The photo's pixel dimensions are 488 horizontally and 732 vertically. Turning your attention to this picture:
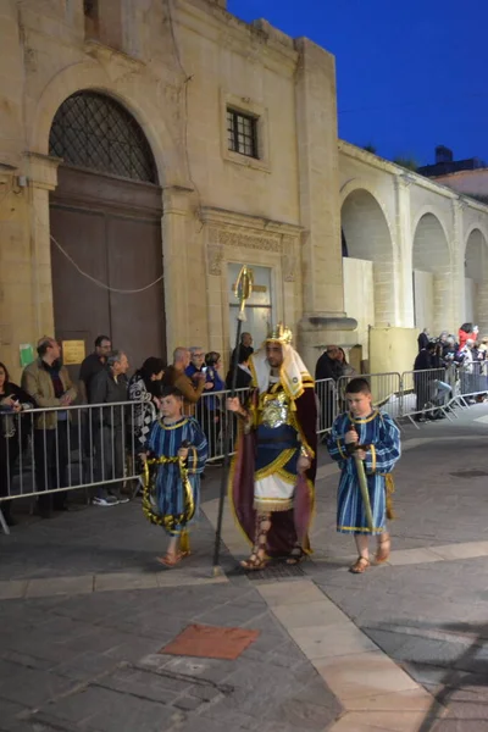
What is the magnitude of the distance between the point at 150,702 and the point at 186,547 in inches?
97.5

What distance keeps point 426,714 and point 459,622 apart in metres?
1.15

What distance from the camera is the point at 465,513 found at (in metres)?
7.10

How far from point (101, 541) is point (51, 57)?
23.3 ft

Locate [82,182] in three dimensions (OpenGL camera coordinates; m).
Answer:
(-2.42, 2.75, -10.77)

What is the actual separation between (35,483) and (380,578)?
13.1ft

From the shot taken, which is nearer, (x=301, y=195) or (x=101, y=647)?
(x=101, y=647)

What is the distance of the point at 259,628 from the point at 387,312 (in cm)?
1622

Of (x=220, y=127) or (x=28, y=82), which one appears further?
(x=220, y=127)

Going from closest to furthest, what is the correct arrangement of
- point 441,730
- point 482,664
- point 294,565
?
point 441,730 < point 482,664 < point 294,565

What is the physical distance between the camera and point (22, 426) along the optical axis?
730cm

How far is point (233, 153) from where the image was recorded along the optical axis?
43.7 feet

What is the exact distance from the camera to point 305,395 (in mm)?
5473

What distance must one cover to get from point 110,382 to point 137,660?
4504mm

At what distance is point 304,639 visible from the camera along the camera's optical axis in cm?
412

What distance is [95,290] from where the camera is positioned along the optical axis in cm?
1109

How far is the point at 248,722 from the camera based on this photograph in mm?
3223

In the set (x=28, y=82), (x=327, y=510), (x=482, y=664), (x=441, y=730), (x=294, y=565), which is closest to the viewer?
(x=441, y=730)

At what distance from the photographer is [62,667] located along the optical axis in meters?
3.80

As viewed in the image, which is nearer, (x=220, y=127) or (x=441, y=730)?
(x=441, y=730)

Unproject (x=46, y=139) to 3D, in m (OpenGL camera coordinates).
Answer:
(-2.73, 3.13, -9.95)

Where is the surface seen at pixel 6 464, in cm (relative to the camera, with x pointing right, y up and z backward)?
(-234, -97, -709)

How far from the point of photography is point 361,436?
5434mm
